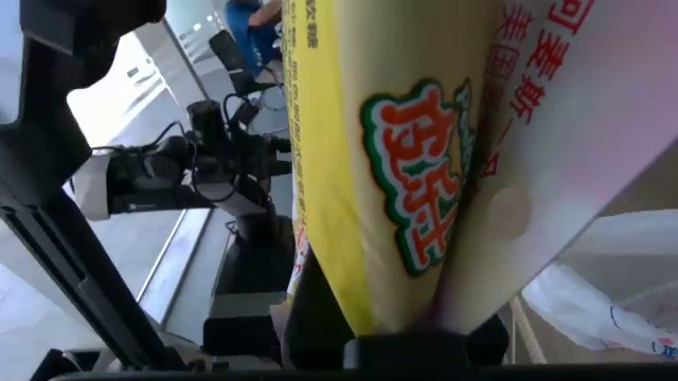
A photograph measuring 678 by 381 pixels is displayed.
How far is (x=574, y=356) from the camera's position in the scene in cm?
46.8

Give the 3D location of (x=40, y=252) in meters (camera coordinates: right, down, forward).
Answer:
(-0.246, 0.053, 0.284)

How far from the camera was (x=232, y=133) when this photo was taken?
57.2cm

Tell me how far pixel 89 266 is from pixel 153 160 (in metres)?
0.30

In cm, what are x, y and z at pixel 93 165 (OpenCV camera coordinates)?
(-39.6, -3.8, 55.9)

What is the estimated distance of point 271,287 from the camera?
0.61m

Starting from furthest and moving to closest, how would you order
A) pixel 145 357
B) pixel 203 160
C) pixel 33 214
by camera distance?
pixel 203 160, pixel 145 357, pixel 33 214

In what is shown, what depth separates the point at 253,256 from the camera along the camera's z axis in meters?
0.68

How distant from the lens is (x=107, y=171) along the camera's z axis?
575 millimetres

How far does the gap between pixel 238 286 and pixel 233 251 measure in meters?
0.09

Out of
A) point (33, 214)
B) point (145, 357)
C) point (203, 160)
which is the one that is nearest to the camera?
point (33, 214)

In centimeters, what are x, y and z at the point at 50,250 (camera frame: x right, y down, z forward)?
(-23.5, 5.1, 28.1)

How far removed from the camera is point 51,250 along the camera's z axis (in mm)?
281

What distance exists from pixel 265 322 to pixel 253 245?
0.558 ft

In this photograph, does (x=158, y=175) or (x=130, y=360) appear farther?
(x=158, y=175)

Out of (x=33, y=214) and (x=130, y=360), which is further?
(x=130, y=360)

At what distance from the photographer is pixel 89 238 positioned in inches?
11.80

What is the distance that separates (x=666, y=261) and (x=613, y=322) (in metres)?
0.15

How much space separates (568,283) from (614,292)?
0.360 ft

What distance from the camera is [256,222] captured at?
2.151 ft

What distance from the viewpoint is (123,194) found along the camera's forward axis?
599 mm

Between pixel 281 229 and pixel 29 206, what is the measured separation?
18.07 inches

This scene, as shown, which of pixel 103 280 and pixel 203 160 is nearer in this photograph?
pixel 103 280
